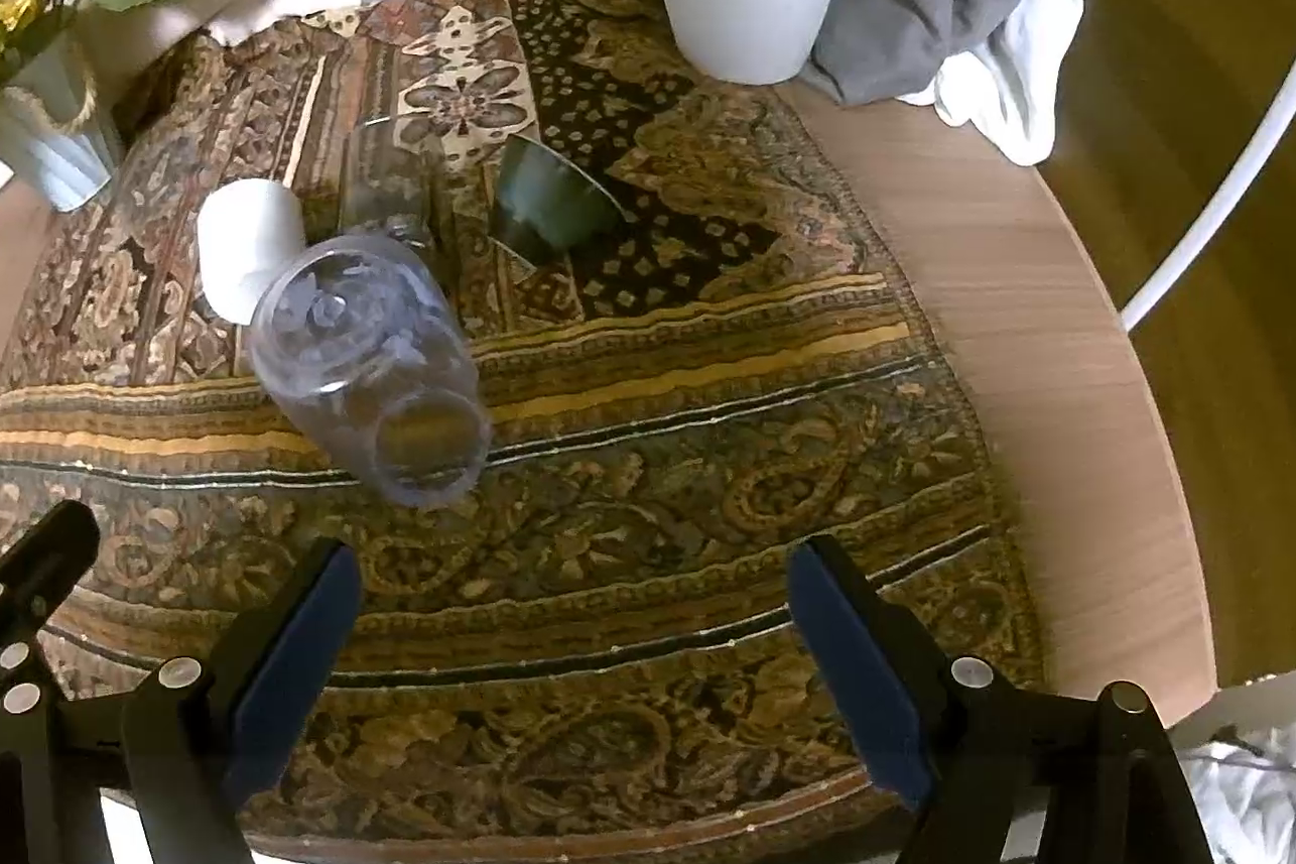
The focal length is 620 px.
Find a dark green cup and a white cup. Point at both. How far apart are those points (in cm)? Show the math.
Dark green cup: pixel (550, 204), depth ≈ 30.1 cm
White cup: pixel (248, 227), depth ≈ 30.1 cm
Difference across the image ≈ 16.7 cm
Depth difference = 30.1 - 30.1 = 0.0 cm
Total distance = sqrt(difference across the image^2 + depth difference^2) = sqrt(16.7^2 + 0.0^2) = 16.7 cm
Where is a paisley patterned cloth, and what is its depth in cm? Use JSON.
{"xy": [572, 691], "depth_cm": 23.1}
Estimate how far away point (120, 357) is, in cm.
34.2
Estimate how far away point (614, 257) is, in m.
0.34
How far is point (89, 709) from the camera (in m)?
0.06
